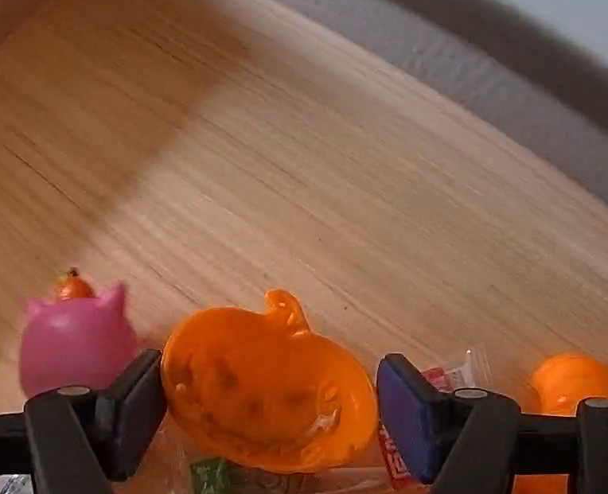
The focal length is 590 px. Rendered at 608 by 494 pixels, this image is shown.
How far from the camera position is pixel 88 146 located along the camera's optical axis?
0.220 meters

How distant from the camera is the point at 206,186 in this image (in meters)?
0.213

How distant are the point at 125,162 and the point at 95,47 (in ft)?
0.194

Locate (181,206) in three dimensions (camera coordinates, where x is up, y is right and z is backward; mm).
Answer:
(15, -44, -211)

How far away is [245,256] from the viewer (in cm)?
20.5

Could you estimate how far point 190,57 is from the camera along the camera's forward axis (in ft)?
0.747

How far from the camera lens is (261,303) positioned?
200 millimetres

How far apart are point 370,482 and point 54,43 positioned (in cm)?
21.8

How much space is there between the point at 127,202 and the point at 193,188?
0.084 feet

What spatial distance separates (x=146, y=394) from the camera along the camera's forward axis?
117mm

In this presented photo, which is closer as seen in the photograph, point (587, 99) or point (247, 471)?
point (587, 99)

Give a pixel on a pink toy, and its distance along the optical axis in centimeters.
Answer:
[76, 342], 16.3 centimeters

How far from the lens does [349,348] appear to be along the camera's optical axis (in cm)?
19.4

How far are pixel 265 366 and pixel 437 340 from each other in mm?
70

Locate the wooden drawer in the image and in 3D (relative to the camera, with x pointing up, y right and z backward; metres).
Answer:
[264,163], at (0.030, -0.014, -0.214)

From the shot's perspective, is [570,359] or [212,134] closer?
[570,359]

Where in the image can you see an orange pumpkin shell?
[268,394]

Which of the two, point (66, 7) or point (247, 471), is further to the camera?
point (66, 7)

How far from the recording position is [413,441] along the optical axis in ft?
0.340

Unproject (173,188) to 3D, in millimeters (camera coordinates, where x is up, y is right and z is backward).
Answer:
(21, -48, -213)
